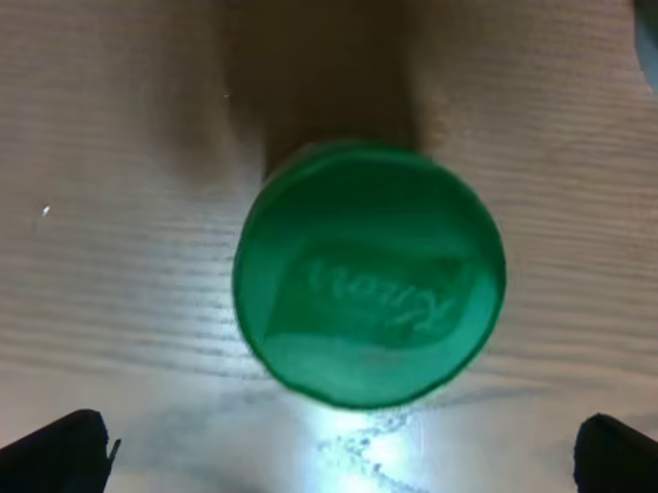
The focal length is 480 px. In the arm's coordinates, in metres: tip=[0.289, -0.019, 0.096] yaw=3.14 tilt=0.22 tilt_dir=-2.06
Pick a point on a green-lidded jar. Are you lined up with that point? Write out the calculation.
Green-lidded jar: pixel (369, 279)
Going straight down, the gripper lands at: (326, 379)
Offset right in the image ≈ 0.010 m
Offset up in the image ≈ 0.025 m
Image right, in the arm's axes = (cos(yaw), sin(yaw)) = (cos(3.14), sin(3.14)) = (-1.000, 0.002)
Image up, in the arm's axes = (-sin(yaw), cos(yaw)) = (-0.002, -1.000)
Move = offset right * image right + offset up * image up = 0.010 * (-1.000, 0.002) + 0.025 * (-0.002, -1.000) = (-0.010, -0.025) m
New position = tip + move = (0.289, -0.019) + (-0.010, -0.025) = (0.279, -0.044) m
Length of the move = sqrt((-0.010)^2 + (-0.025)^2) = 0.027 m
Lined up (within 0.02 m)? 0.027 >= 0.02, so no
